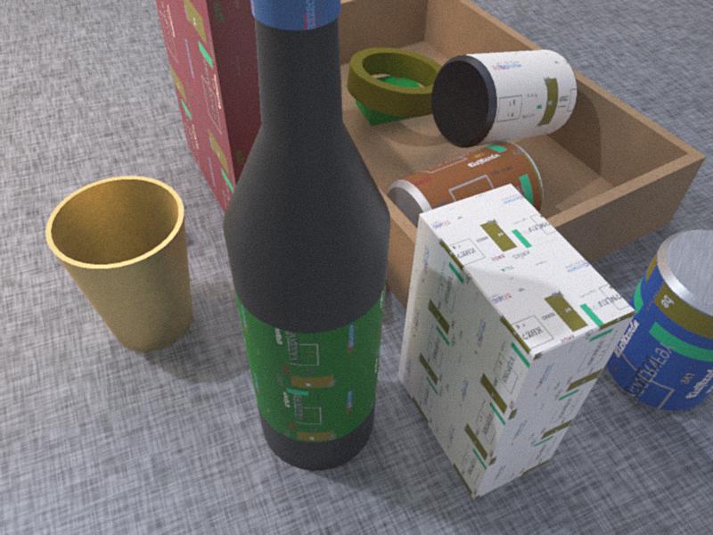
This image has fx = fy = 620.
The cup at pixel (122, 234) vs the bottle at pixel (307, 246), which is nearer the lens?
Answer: bottle
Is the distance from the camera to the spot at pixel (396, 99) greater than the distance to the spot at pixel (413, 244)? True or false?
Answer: true
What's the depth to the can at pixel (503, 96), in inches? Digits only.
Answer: 19.0
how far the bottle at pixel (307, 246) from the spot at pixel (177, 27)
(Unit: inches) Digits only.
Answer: 11.4
